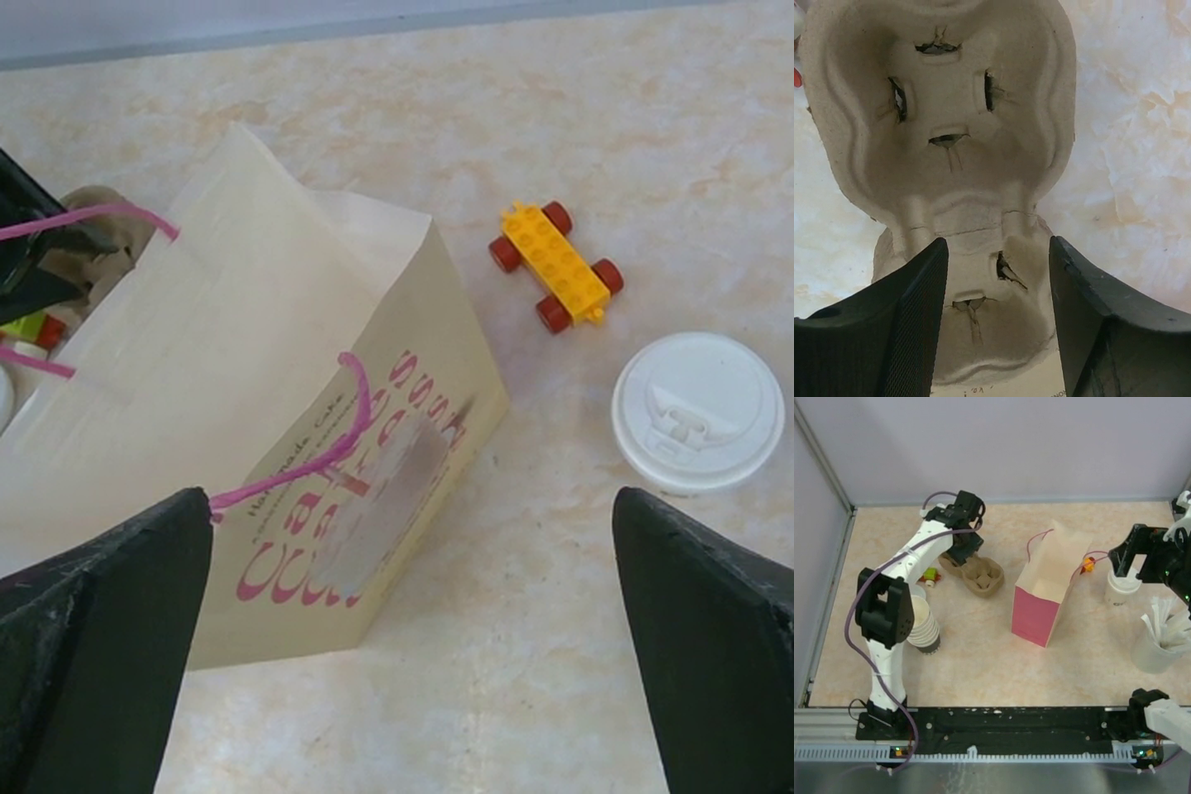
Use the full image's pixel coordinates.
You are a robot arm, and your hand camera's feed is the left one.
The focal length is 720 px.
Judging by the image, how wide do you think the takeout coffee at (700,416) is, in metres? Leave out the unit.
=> 0.087
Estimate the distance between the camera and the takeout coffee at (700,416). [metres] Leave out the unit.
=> 0.380
